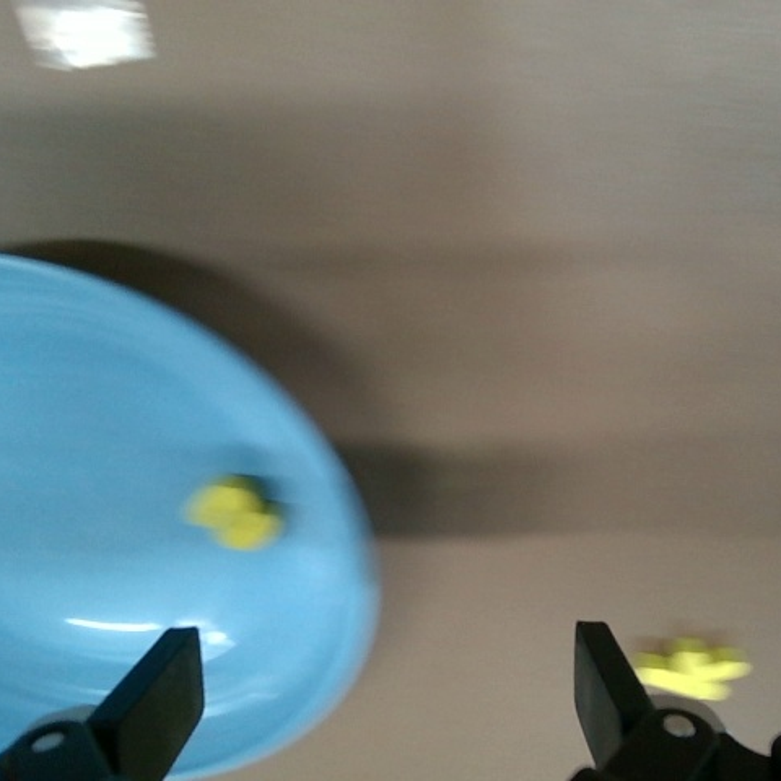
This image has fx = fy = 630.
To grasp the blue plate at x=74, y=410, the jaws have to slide left.
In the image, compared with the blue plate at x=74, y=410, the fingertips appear lower.
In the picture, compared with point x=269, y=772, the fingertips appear higher.
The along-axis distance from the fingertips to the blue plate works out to 3 centimetres.
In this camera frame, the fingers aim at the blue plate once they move up.
